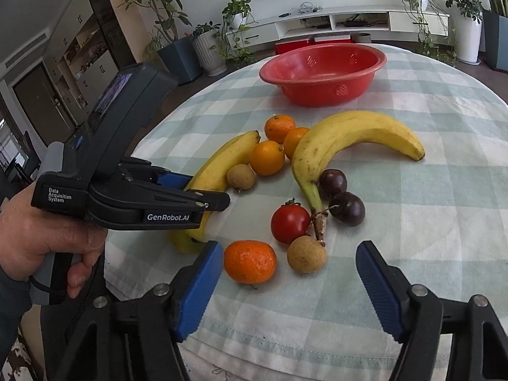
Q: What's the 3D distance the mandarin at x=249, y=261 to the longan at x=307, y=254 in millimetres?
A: 39 mm.
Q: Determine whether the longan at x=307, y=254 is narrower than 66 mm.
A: Yes.
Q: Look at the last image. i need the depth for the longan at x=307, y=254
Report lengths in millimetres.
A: 152 mm.
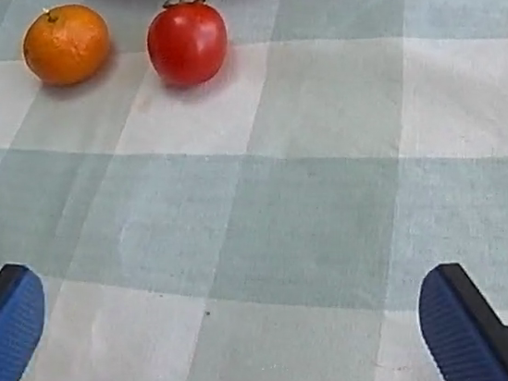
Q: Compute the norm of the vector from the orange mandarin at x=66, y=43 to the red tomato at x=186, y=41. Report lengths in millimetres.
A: 58 mm.
